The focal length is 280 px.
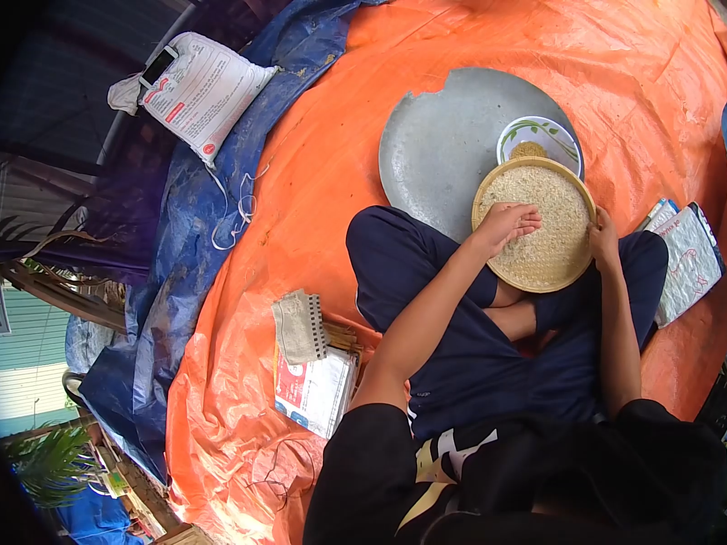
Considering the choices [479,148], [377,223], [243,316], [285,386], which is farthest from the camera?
[243,316]

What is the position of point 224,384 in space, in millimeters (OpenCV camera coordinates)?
(-516, 406, 873)

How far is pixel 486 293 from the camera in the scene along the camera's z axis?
48.4 cm

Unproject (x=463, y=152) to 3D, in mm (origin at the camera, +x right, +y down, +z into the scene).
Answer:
(234, -287, 593)

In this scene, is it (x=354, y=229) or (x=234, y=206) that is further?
(x=234, y=206)

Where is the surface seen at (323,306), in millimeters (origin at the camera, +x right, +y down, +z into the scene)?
(-99, 85, 689)

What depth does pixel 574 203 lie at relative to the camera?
434 millimetres

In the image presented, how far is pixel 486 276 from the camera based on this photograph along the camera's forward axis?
476 mm

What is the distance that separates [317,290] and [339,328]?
0.373 ft

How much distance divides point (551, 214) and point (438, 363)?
364 mm

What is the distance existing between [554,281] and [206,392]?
1.202m

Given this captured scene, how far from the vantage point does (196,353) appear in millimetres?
857

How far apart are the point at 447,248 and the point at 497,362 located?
0.222 m

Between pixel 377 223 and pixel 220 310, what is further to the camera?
pixel 220 310

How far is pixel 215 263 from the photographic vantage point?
0.838 m

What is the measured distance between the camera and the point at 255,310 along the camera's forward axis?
795 mm

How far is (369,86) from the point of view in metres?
0.688

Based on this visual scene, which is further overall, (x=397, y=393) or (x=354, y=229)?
(x=354, y=229)

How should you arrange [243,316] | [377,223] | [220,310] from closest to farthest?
[377,223] → [243,316] → [220,310]

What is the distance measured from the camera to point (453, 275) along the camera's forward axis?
0.396 meters

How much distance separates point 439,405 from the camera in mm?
395

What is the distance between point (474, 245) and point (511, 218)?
0.270 ft

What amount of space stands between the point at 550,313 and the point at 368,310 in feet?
1.138
